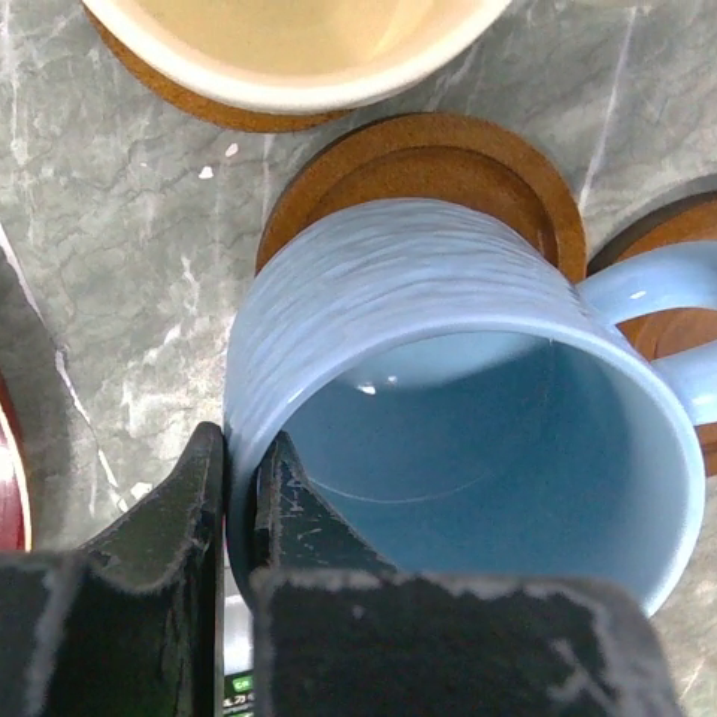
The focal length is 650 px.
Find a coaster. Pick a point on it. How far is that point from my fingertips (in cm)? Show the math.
Where the fingertips would meet: pixel (252, 438), depth ≈ 14.9 cm
Coaster: pixel (432, 156), depth ≈ 19.8 cm
Forward = object depth − fingertip depth = 19.8 − 14.9 = 4.9 cm
Right of the fingertips ≈ 5.3 cm
Down from the fingertips ≈ -8.1 cm
Straight-line distance = √(forward² + right² + down²) = √(4.9² + 5.3² + (-8.1)²) = 10.8 cm
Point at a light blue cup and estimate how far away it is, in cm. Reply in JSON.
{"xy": [489, 429], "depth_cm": 18.5}
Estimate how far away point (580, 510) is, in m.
0.153
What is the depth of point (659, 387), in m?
0.110
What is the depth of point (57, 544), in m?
0.258
